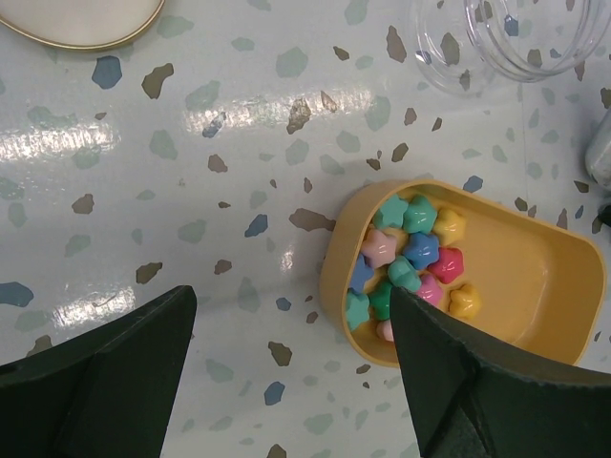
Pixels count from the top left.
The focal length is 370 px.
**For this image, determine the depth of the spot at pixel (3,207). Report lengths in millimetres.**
168mm

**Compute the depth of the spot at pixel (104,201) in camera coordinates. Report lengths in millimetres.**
182mm

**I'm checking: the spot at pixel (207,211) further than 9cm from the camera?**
Yes

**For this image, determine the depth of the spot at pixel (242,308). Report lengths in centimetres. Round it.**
21cm

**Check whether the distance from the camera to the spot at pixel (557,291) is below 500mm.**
Yes

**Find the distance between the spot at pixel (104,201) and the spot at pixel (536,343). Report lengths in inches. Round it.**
12in

